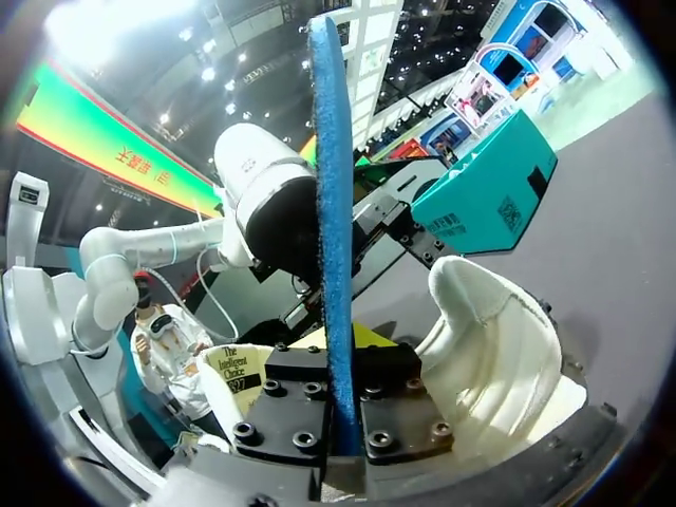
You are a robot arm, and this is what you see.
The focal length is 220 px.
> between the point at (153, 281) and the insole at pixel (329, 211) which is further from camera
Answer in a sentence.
It's the point at (153, 281).
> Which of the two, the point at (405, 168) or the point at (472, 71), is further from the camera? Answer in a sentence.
It would be the point at (472, 71).
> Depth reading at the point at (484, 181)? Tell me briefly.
Estimated at 0.27 m.
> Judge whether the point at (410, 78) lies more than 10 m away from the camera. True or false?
False
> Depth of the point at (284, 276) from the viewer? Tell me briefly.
Somewhere near 2.54 m.
